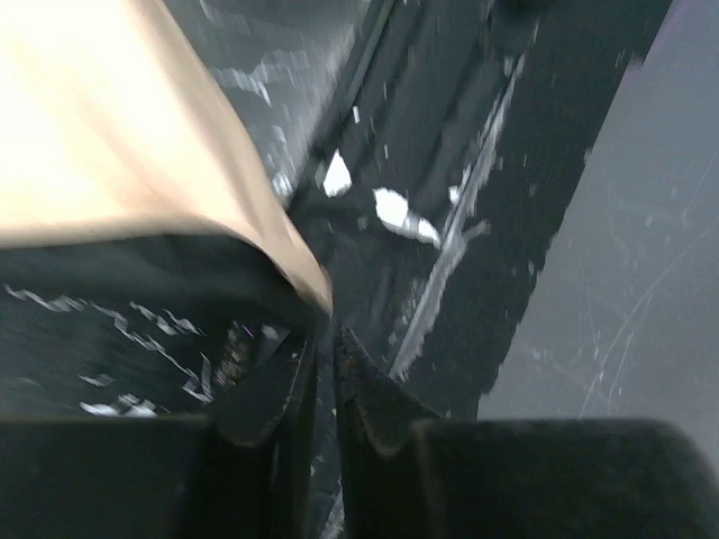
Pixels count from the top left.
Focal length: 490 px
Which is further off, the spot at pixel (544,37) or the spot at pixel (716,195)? the spot at pixel (716,195)
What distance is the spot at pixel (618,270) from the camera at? 26.4 centimetres
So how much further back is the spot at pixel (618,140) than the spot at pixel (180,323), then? 5.9 centimetres
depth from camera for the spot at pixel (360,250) 21.6 centimetres
